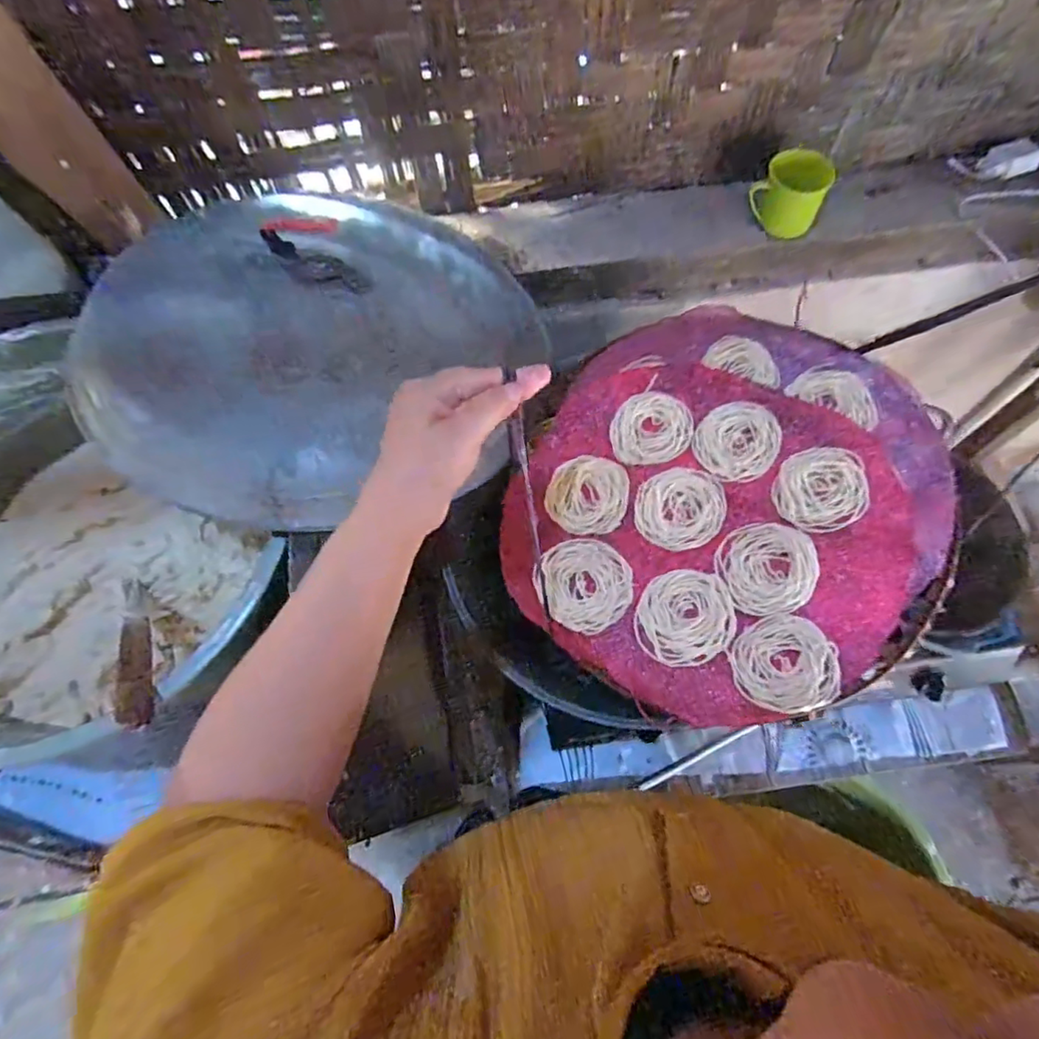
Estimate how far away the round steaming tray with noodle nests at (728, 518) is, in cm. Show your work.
Edges: (499, 524), (957, 524)
Real span ≈ 40.6 cm
Span in the image = 957 - 499 = 458 px
Focal length ≈ 590 px
Distance = focal length · real span / span in the image = 590 · 40.6 / 458 = 52.3 cm
